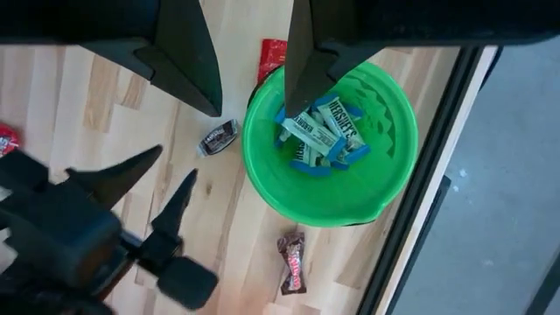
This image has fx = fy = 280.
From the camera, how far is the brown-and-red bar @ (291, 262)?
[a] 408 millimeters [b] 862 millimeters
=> a
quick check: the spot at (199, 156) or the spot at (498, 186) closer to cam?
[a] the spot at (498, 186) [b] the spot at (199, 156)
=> b
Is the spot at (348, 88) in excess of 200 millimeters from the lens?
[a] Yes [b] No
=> a
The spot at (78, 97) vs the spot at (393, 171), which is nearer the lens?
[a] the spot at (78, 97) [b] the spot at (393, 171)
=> b
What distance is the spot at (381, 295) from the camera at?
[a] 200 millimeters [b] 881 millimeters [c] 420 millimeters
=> c
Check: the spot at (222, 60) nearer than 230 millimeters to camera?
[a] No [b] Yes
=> a
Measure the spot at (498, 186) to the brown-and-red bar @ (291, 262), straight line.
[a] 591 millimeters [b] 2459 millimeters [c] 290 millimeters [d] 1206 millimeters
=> d
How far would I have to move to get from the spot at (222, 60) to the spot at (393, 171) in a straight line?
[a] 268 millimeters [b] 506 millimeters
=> a
